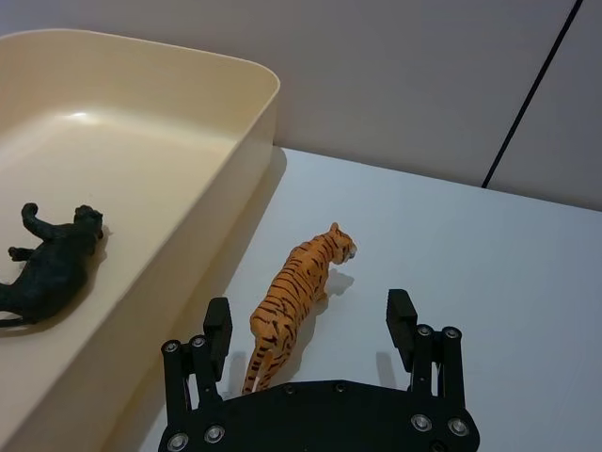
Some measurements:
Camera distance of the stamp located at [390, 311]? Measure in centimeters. I can't spot any stamp.
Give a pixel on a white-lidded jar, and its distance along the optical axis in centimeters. The camera can't see the white-lidded jar from here.
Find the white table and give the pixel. [488, 263]
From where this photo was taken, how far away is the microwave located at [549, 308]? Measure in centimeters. The camera can't see the microwave from here.
